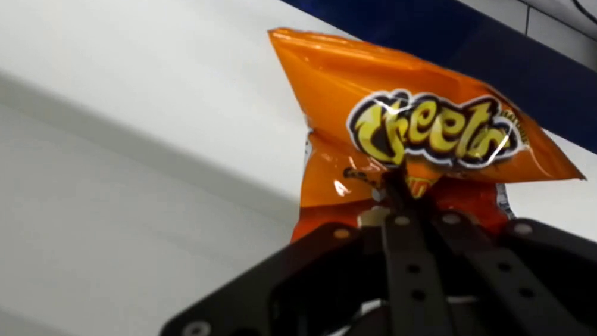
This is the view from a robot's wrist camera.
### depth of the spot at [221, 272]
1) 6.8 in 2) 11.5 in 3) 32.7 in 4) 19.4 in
4

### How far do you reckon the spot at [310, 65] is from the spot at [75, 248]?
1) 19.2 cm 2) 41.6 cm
2

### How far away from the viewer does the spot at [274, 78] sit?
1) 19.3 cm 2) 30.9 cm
2

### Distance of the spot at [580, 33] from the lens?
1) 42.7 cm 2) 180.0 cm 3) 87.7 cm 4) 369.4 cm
3

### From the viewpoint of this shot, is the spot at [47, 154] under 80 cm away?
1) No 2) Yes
2

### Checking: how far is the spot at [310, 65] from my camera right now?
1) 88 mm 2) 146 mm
2

